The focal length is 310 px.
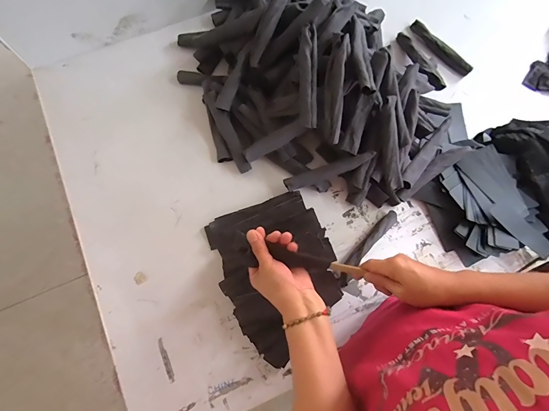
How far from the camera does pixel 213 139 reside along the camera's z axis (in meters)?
0.707

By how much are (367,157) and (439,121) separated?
237 mm

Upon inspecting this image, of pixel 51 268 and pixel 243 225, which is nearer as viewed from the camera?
pixel 243 225

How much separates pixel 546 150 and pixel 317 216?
19.26 inches

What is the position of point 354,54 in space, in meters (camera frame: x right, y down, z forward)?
(0.147, -0.279, 0.581)

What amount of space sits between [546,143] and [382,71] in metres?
0.389

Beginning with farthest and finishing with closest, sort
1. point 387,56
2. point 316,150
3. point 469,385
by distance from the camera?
point 316,150, point 387,56, point 469,385

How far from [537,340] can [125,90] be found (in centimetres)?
82.6

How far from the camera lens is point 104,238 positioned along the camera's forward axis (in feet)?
2.093

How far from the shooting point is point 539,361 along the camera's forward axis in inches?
9.15

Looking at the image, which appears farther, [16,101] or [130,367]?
[16,101]

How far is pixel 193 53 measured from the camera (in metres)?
0.742

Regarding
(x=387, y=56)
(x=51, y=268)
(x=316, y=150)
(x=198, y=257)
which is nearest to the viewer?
(x=387, y=56)

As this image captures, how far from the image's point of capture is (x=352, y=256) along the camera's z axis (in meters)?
0.624

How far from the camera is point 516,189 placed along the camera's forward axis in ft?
2.138

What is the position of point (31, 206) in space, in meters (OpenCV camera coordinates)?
(-1.009, 0.003, 1.304)

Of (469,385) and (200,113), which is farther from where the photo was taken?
(200,113)

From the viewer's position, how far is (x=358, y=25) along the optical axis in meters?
0.624

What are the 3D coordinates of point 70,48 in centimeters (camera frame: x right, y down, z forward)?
(-47.8, -36.9, 73.6)

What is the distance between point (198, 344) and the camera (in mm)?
601

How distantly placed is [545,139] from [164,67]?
2.806ft

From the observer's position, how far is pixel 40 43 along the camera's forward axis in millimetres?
704

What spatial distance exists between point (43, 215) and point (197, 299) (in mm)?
1066
